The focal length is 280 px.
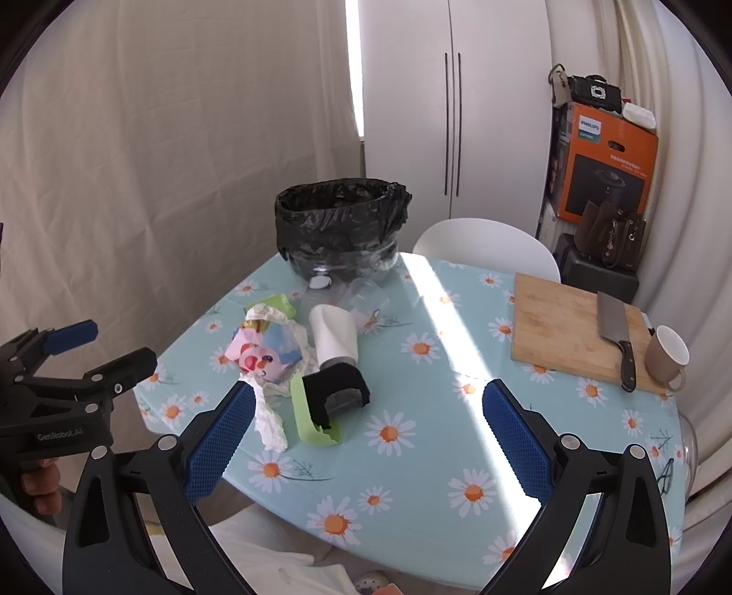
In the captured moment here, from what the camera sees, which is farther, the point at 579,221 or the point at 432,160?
the point at 432,160

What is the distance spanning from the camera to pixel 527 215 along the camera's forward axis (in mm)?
1249

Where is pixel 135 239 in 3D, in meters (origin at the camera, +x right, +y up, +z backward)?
(-0.555, 0.156, -0.500)

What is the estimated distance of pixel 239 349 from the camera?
1.121ft

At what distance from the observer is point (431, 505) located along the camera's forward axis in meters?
0.249

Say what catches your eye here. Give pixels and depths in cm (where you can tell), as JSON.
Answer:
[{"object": "white chair", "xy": [484, 247], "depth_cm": 66.1}, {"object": "beige mug", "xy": [665, 359]}, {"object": "wooden cutting board", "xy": [567, 325], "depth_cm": 42.2}, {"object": "colourful wrapper", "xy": [265, 350], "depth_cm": 34.3}, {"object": "cleaver", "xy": [615, 338]}, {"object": "tipped white paper cup", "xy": [333, 338], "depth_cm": 38.4}]

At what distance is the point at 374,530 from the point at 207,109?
3.181 feet

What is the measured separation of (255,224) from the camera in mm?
883

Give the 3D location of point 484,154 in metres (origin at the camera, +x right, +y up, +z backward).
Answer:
(0.594, 0.747, -1.167)

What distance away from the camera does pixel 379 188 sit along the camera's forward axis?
0.568 metres

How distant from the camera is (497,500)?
0.786ft

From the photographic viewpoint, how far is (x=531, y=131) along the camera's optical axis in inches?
38.61

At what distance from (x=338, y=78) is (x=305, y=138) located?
16.87 inches

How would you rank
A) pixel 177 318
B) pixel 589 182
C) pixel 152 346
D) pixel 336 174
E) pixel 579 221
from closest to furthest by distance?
pixel 152 346, pixel 177 318, pixel 589 182, pixel 579 221, pixel 336 174

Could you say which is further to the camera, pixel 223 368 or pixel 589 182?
pixel 589 182

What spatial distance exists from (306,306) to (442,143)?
1185 millimetres

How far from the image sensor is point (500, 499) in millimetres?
239

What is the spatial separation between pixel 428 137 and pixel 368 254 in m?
1.120
